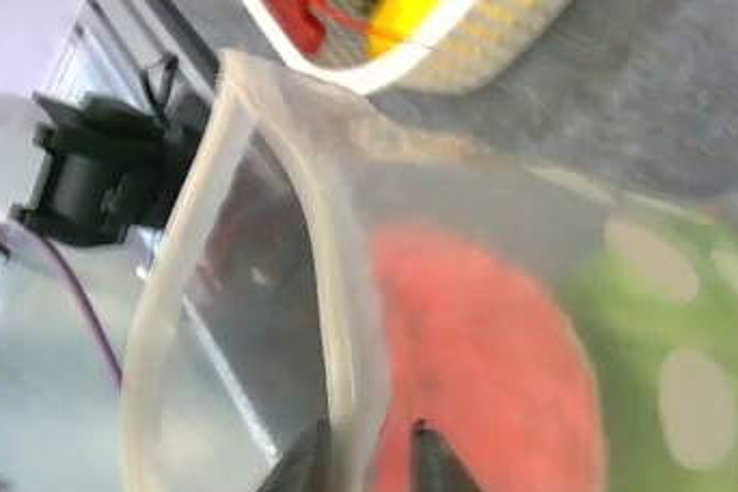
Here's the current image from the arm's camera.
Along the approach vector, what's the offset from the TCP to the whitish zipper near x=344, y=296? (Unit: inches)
1.0 in forward.
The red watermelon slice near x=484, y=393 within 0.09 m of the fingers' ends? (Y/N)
Y.
